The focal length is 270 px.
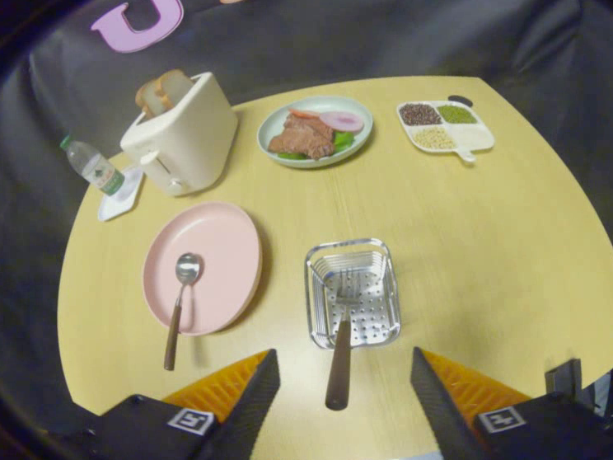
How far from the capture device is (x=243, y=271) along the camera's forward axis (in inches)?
14.06

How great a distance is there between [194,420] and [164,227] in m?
0.40

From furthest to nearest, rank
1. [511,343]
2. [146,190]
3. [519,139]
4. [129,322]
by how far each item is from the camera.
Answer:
1. [146,190]
2. [519,139]
3. [129,322]
4. [511,343]

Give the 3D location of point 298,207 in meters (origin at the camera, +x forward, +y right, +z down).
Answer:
(0.400, -0.012, -0.039)

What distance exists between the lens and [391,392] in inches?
9.50

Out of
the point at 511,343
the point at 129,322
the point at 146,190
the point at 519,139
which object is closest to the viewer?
the point at 511,343

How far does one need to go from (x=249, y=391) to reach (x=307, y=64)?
0.75 metres

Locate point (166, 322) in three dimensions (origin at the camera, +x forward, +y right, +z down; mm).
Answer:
(327, -205, 143)

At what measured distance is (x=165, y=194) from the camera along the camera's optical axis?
49.0 cm

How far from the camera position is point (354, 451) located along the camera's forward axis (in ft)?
0.68

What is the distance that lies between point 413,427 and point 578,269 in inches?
14.23

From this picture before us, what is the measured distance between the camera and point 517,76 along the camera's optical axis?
47.7 centimetres

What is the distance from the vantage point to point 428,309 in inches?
11.15

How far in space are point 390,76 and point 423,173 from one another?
1.447 ft

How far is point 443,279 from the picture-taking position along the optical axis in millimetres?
298

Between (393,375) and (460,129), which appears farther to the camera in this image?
(460,129)

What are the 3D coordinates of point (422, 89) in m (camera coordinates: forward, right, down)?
(0.525, 0.257, -0.398)

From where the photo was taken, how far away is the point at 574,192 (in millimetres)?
312

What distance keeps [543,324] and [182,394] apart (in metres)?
0.39

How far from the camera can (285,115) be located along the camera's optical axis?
0.51 m

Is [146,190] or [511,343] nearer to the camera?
[511,343]

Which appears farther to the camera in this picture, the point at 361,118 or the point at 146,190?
the point at 146,190

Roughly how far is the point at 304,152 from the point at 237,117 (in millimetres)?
280
